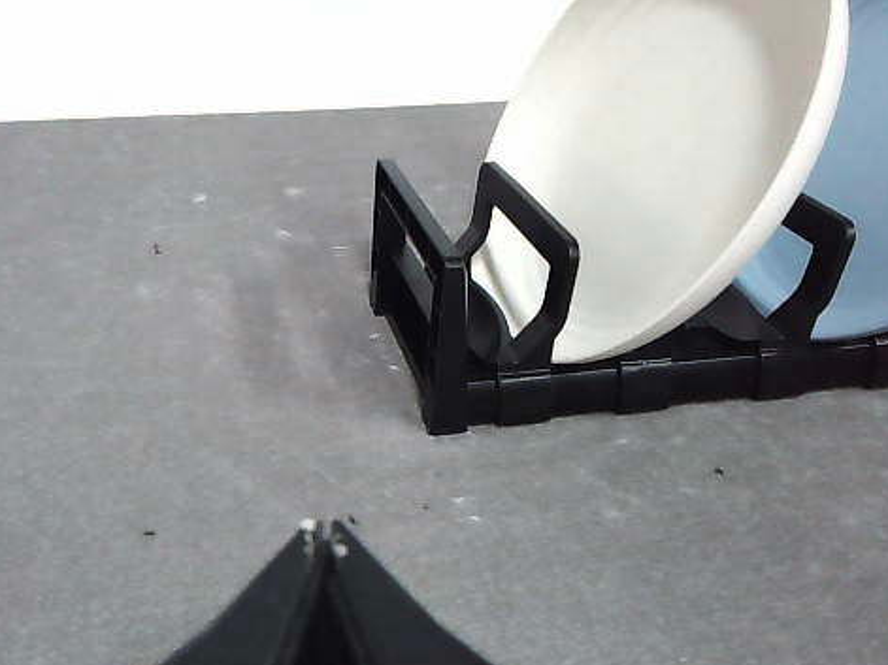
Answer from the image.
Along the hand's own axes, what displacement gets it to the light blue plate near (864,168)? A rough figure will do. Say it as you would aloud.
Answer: Right twenty-five centimetres, up two centimetres, forward twenty-nine centimetres.
